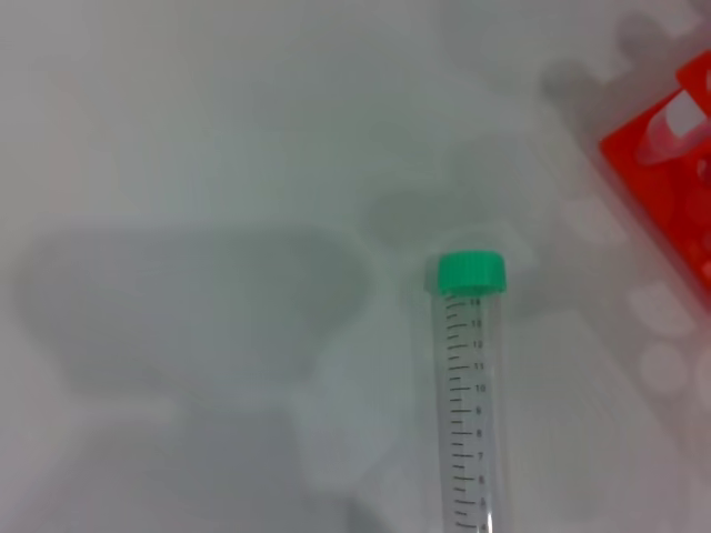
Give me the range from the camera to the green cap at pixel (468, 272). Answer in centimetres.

The camera is 20.6 cm from the green cap at pixel (468, 272).

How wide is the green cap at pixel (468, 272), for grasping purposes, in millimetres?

Close to 20 mm.

